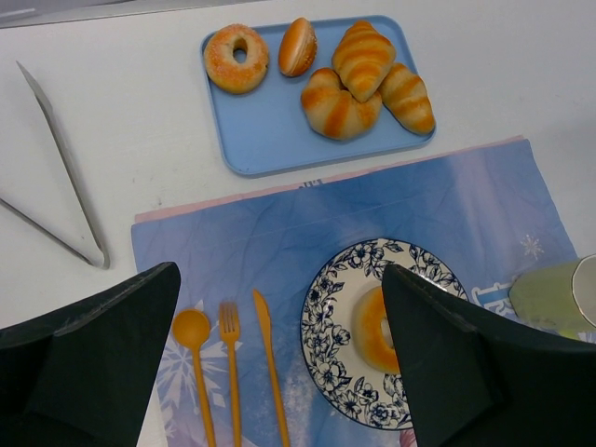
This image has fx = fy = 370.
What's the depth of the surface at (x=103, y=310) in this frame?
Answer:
about 0.095 metres
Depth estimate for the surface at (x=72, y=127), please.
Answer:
about 0.456 metres
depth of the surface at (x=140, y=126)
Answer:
about 0.468 metres
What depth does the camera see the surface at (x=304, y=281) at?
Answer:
about 0.444 metres
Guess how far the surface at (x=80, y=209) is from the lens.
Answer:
about 0.432 metres
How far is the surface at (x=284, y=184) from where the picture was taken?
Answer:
about 0.475 metres
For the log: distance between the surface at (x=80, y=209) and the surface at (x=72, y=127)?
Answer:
about 0.110 metres
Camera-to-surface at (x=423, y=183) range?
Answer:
about 0.500 metres
